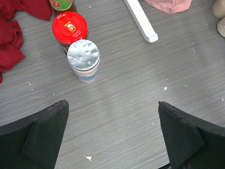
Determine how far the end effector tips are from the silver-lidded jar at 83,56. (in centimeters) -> Looks like 14.6 cm.
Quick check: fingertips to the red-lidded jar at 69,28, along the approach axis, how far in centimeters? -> I'd say 18.2 cm.
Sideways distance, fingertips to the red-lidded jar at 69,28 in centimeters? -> 8.4 cm to the left, approximately.
